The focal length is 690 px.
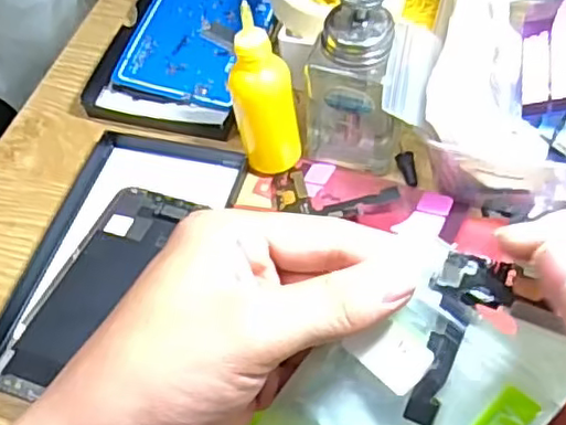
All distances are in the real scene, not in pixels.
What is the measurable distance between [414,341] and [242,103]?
194 mm

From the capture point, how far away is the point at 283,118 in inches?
16.07

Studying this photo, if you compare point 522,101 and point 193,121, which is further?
point 193,121

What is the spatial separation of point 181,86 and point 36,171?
0.110 m

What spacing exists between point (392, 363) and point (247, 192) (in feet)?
0.659

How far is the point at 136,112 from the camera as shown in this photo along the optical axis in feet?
1.581

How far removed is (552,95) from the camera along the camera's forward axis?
388mm

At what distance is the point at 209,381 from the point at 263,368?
0.018m

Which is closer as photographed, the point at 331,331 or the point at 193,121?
the point at 331,331

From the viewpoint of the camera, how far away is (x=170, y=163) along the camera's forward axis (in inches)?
17.42

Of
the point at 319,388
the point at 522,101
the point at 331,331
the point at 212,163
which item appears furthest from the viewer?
the point at 212,163

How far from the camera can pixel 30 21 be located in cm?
69.7

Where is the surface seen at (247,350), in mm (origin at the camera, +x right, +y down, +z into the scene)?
(-11, 43, 216)

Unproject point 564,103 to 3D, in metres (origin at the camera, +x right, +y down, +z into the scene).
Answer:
(0.158, -0.061, 0.385)

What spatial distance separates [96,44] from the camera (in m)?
0.522

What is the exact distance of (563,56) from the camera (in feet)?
1.301

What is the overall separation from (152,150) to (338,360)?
9.28 inches

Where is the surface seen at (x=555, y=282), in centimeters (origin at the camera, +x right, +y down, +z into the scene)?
(8.5, 2.2, 21.4)

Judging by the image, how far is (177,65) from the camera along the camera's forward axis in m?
0.480

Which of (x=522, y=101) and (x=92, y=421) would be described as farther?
(x=522, y=101)

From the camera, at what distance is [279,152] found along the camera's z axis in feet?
1.401

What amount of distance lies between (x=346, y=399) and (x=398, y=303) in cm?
4.8

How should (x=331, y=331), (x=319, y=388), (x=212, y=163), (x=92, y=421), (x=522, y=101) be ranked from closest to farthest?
(x=92, y=421), (x=331, y=331), (x=319, y=388), (x=522, y=101), (x=212, y=163)
